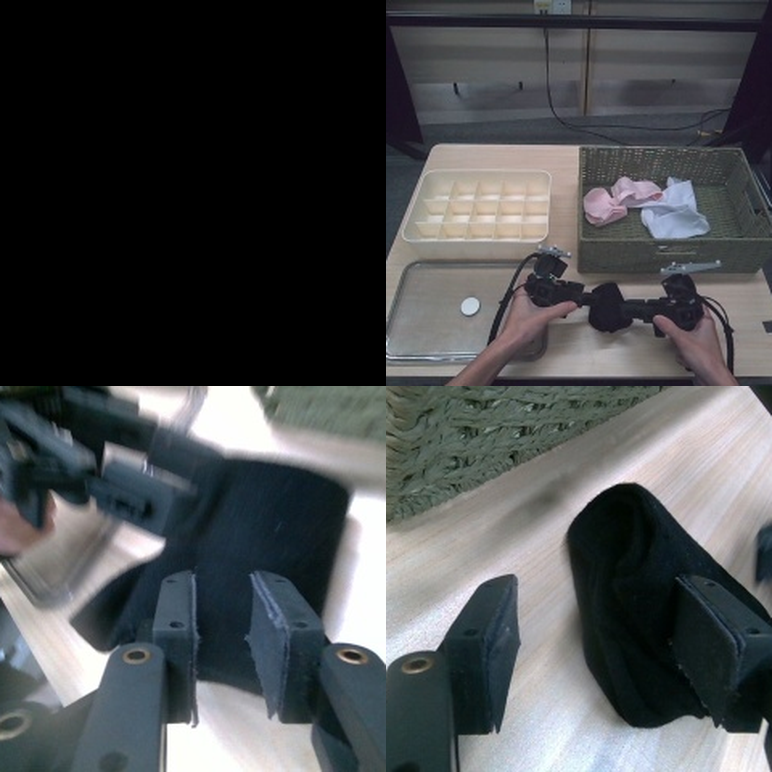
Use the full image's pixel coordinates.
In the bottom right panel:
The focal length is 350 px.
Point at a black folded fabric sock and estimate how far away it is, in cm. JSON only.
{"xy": [632, 603], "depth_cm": 10.0}
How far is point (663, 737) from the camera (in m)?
0.138
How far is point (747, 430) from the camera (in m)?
0.304
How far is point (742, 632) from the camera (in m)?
0.069
